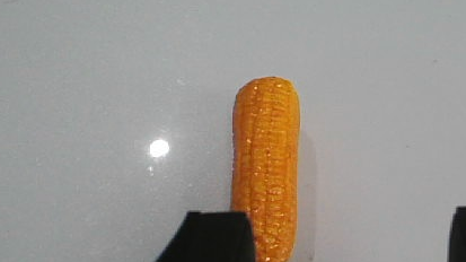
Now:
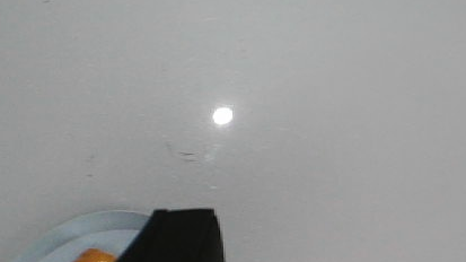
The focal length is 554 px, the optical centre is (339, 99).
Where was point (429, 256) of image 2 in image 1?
[315, 52]
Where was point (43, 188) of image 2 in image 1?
out of view
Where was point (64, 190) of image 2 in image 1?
out of view
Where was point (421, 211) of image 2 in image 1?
[302, 12]
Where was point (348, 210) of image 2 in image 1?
[211, 21]
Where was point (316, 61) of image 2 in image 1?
out of view
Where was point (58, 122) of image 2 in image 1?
out of view
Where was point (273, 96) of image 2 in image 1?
out of view
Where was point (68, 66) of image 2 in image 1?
out of view
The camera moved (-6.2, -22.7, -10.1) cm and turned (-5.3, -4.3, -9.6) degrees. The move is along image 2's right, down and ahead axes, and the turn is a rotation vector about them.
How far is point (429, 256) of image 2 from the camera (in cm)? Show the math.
In image 1: (315, 52)
Lens distortion: small
Without the rotation = (315, 52) rotated by (5.3, 4.3, 9.6) degrees = (369, 0)
Shift in y = 0 - 256 = -256 px
Pixels from centre = 0 - 99 = -99 px
Depth = (focal length * move down - pixels from centre * move ahead) / shift = (554 * (-22.7) - (-99) * (-10.1)) / (-256) = (-12575.8 - 999.9) / (-256) = -13575.7 / (-256) = 53.0 cm
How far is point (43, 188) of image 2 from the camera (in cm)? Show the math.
In image 1: out of view, so can't triangulate
Estimated depth ≈ 53.2 cm
